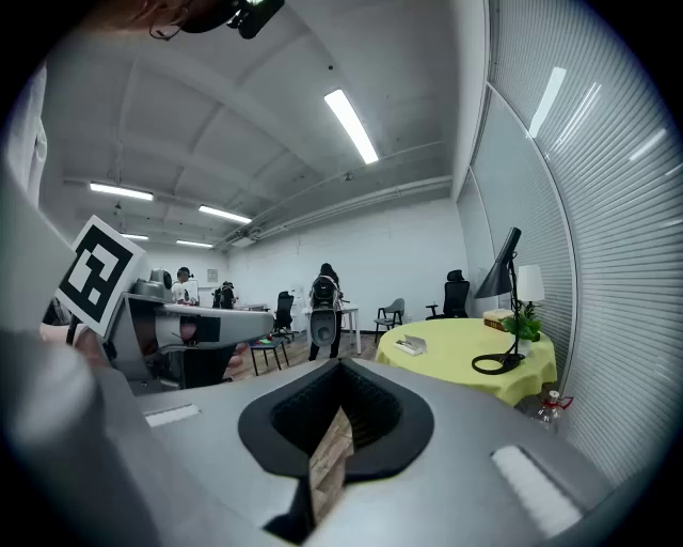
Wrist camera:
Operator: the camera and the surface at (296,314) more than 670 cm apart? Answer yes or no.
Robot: no
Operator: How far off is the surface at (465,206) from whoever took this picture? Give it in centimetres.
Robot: 198.4
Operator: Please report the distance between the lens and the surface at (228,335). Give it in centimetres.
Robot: 11.3
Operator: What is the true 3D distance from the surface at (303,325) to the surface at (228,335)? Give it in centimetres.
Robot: 413.0
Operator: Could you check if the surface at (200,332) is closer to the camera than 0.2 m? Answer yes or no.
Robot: yes
